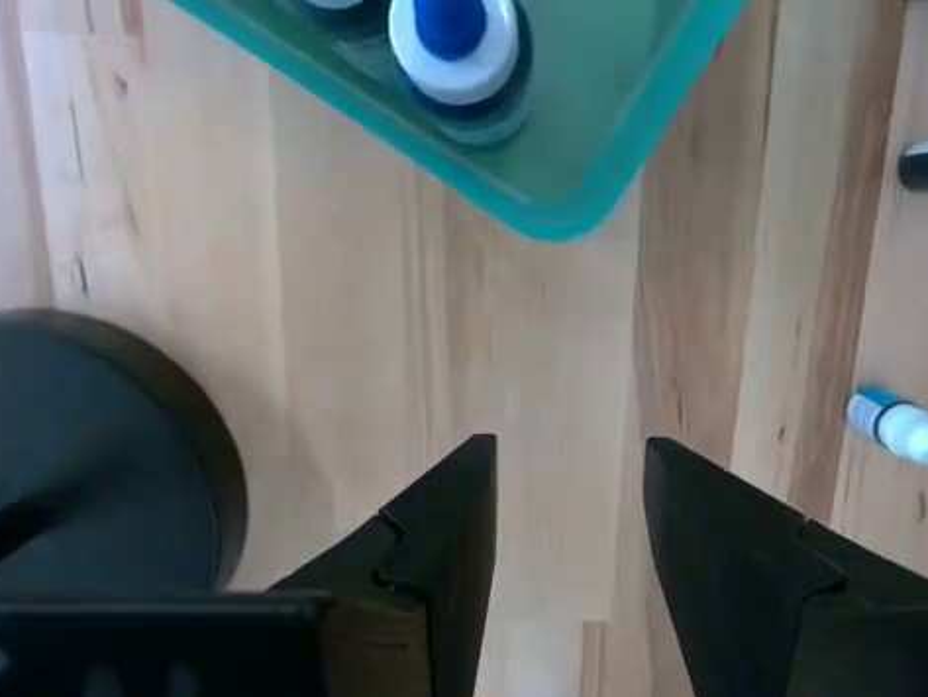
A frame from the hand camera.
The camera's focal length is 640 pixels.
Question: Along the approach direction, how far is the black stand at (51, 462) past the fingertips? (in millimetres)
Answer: Approx. 105 mm.

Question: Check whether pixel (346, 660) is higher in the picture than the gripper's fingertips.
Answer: Nope.

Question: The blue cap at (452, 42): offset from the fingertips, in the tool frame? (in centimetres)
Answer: Left by 2.6 cm, up by 7.3 cm, forward by 5.5 cm.

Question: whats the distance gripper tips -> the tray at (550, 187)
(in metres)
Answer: Approx. 0.149 m.

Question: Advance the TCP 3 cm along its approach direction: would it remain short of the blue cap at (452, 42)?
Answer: Yep.

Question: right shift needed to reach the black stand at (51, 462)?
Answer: Nope.

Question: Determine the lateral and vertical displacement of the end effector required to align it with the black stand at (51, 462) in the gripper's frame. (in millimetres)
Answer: Left by 182 mm, down by 58 mm.

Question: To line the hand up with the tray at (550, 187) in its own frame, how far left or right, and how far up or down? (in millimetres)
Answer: Left by 1 mm, up by 35 mm.

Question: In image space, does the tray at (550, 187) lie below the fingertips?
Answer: Nope.

